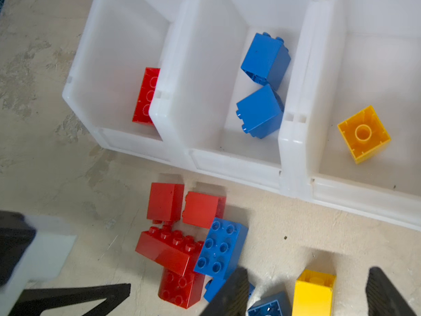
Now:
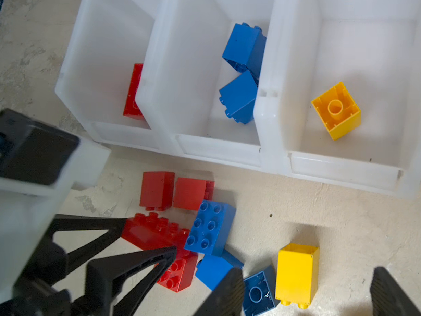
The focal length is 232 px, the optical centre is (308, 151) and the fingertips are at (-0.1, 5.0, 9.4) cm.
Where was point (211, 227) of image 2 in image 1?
[223, 249]
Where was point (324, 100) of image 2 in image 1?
[351, 124]
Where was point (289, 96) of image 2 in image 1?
[316, 119]
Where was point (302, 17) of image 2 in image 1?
[333, 35]
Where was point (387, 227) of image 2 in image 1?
[410, 260]
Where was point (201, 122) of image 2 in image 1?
[215, 134]
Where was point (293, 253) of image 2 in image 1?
[311, 284]
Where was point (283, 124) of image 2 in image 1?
[308, 150]
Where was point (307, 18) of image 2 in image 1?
[336, 35]
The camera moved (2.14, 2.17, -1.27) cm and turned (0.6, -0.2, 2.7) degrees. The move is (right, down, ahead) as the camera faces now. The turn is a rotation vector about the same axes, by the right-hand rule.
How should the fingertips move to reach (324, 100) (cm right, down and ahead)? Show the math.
Same point in image 1: (351, 124)
Lens distortion: small
Without the rotation = (351, 124) rotated by (-0.6, 0.2, -2.7) degrees = (351, 124)
Parallax in x = 351 - 324 = 27 px
Pixels from centre = 351 - 308 = 43 px
Depth = (focal length * move right - pixels from centre * move ahead) / parallax = (232 * 2.14 - 43 * (-1.27)) / 27 = (496.48 - (-54.61)) / 27 = 551.09 / 27 = 20.4 cm
Right of the camera ~ 1.5 cm
Down from the camera ~ -4.2 cm
From the fingertips = (right, down, depth) - fingertips = (1.5, -4.2, 20.4) - (-0.1, 5.0, 9.4) = (1.6, -9.2, 11.0) cm
Between the fingers? no
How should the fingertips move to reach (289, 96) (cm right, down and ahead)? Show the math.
Same point in image 1: (316, 119)
Lens distortion: small
Without the rotation = (316, 119) rotated by (-0.6, 0.2, -2.7) degrees = (315, 121)
Parallax in x = 315 - 289 = 26 px
Pixels from centre = 315 - 308 = 7 px
Depth = (focal length * move right - pixels from centre * move ahead) / parallax = (232 * 2.14 - 7 * (-1.27)) / 26 = (496.48 - (-8.89)) / 26 = 505.37 / 26 = 19.4 cm
Right of the camera ~ -1.5 cm
Down from the camera ~ -4.3 cm
From the fingertips = (right, down, depth) - fingertips = (-1.5, -4.3, 19.4) - (-0.1, 5.0, 9.4) = (-1.4, -9.3, 10.0) cm
Between the fingers? no
